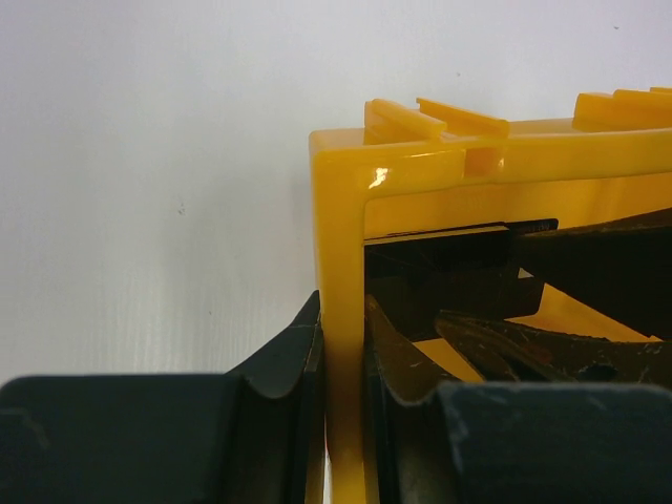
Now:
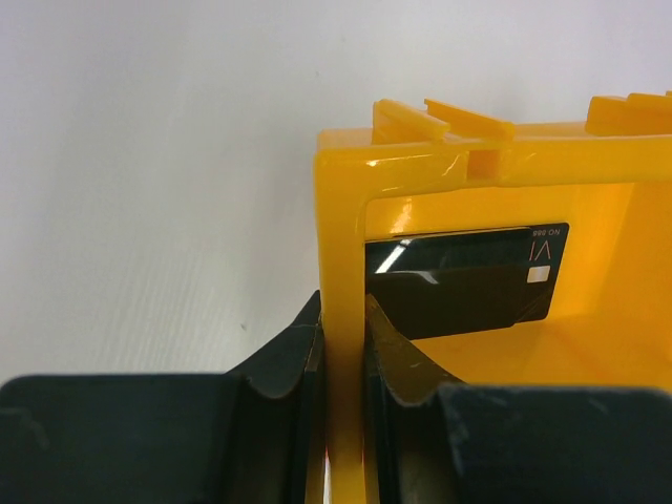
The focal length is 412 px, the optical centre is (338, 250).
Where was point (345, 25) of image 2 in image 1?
out of view
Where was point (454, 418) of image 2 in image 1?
on the gripper
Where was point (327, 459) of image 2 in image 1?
moved
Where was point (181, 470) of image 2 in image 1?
on the gripper
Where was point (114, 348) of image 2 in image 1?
[38, 273]
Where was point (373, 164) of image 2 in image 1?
moved
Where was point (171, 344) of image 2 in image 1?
[105, 254]
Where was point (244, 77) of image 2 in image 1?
out of view
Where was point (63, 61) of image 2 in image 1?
out of view
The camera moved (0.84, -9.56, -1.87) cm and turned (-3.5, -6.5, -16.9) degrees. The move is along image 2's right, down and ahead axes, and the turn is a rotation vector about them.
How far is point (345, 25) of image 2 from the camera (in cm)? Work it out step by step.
Match in image 1: out of view, so can't triangulate
Estimated depth ≈ 26.0 cm
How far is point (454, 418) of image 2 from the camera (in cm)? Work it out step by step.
Match in image 1: it moves with the camera, so can't triangulate
Estimated depth ≈ 3.2 cm
